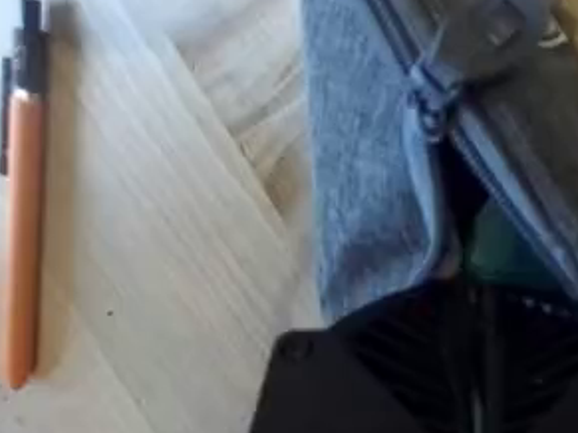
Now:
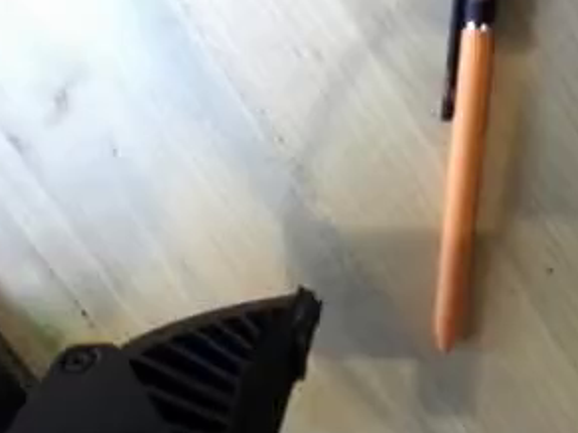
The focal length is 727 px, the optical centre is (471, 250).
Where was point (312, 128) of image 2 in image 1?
out of view
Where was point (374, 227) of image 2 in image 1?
out of view
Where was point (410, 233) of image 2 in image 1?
out of view
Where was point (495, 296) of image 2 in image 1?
[63, 337]
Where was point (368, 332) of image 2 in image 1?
out of view
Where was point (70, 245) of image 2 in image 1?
out of view
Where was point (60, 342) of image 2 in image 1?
out of view
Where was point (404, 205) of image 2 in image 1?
out of view
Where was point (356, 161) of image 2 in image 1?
out of view
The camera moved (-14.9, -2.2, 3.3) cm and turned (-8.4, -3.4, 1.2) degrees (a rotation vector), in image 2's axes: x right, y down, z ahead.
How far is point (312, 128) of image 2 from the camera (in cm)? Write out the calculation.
Same point in image 1: out of view, so can't triangulate
Depth ~ 25.0 cm
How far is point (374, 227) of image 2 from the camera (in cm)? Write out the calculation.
Same point in image 1: out of view, so can't triangulate
Depth ~ 25.8 cm
